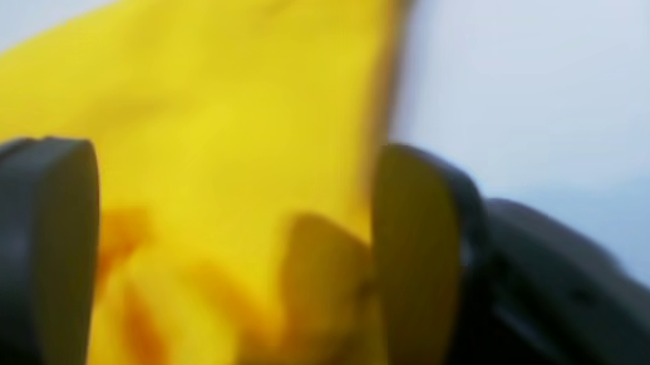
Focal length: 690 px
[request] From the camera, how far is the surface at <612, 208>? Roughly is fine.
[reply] 148 mm
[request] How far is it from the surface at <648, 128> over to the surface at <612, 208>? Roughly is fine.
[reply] 17 mm
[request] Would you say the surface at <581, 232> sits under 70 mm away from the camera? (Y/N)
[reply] N
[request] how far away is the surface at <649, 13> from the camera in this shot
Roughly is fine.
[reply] 143 mm
